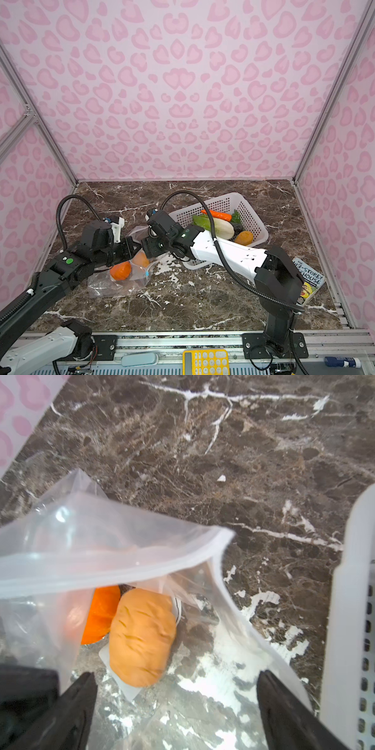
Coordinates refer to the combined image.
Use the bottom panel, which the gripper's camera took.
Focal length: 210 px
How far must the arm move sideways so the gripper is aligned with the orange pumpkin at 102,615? 7.6 cm to the left
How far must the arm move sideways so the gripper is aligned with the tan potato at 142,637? 2.7 cm to the left
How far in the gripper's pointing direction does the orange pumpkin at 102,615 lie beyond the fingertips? approximately 11.9 cm
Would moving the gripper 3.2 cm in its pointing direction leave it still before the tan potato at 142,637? yep
